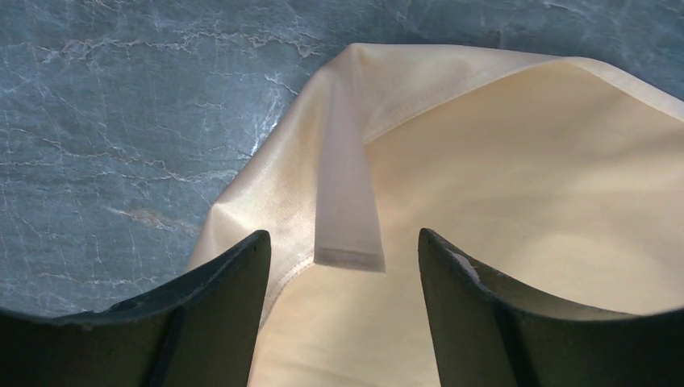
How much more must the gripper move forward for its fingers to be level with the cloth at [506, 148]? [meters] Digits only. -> 0.059
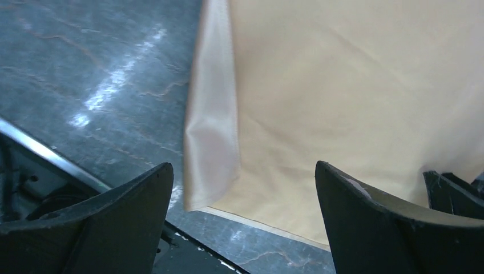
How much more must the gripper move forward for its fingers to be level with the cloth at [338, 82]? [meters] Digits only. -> 0.143
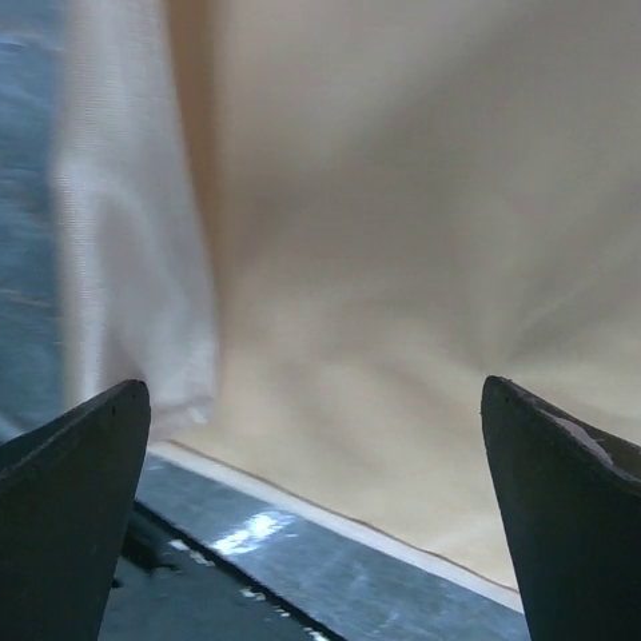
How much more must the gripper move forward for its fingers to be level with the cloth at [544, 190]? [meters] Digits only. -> 0.026
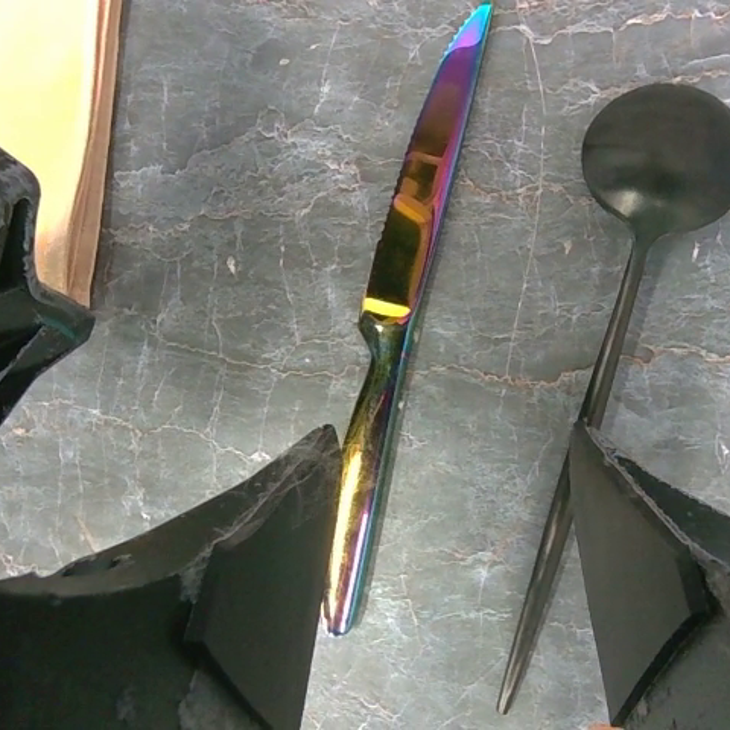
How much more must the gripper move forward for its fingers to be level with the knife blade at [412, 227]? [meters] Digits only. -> 0.092
